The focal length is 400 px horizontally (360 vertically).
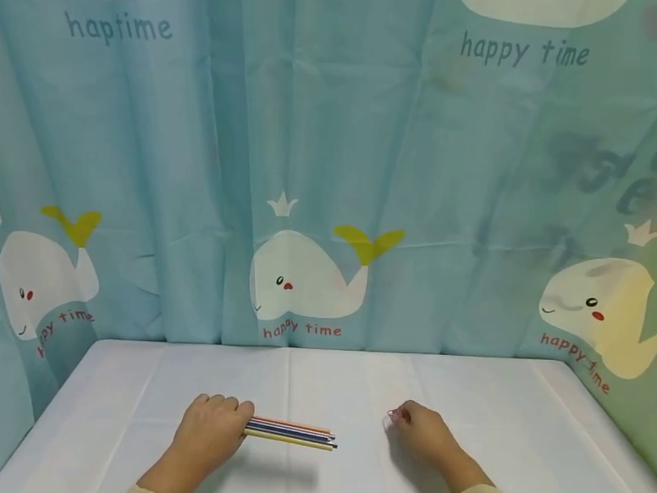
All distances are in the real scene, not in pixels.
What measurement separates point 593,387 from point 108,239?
0.935m

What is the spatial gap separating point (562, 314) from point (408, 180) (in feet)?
1.492

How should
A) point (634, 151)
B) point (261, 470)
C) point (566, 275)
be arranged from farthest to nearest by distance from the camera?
1. point (566, 275)
2. point (634, 151)
3. point (261, 470)

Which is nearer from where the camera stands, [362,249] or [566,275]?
[362,249]

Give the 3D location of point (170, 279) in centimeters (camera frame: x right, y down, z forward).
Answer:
(-28.7, 6.6, 70.5)

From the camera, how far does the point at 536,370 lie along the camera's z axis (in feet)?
2.681

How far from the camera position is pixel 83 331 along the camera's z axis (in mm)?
786

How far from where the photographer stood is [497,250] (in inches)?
28.65

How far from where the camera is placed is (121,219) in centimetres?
64.8

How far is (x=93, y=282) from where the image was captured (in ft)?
2.390

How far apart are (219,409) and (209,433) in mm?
36

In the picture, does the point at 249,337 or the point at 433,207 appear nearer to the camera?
the point at 433,207

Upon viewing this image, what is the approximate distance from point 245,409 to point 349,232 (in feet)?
1.132

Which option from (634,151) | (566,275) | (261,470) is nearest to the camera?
(261,470)

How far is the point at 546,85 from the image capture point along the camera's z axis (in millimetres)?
577

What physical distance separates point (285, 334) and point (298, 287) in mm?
127

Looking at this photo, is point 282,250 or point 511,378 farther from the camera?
point 511,378

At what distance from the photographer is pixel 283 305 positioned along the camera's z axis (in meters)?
0.784

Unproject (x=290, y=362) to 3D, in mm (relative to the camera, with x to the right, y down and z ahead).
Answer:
(-76, 257, 786)

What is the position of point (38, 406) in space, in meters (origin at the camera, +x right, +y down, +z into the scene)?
(-0.487, 0.298, 0.623)

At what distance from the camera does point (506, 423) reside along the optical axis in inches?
27.08

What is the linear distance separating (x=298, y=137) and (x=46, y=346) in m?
0.636

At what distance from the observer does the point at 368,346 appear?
32.77 inches
